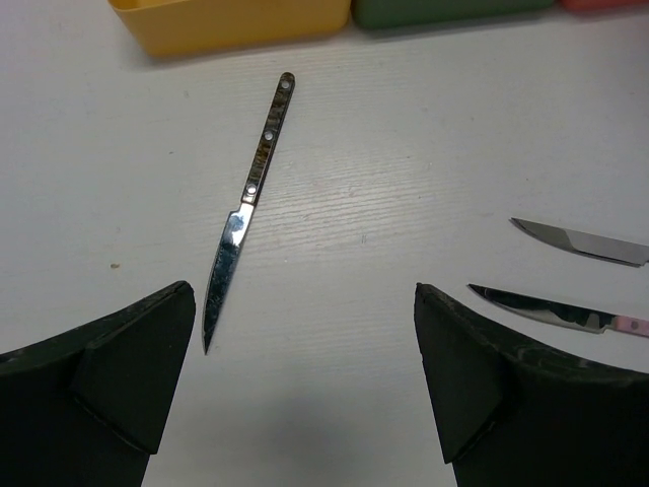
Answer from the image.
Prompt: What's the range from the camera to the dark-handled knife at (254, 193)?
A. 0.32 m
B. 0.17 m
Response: A. 0.32 m

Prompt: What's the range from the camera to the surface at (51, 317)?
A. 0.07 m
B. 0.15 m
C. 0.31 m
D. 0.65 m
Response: C. 0.31 m

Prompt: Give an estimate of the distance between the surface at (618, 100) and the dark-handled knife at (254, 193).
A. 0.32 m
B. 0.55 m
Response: A. 0.32 m

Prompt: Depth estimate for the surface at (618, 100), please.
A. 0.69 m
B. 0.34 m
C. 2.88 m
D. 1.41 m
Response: B. 0.34 m

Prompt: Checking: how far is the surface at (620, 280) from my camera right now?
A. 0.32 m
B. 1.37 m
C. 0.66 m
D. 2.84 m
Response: A. 0.32 m

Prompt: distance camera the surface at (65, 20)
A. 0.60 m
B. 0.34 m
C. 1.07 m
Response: B. 0.34 m

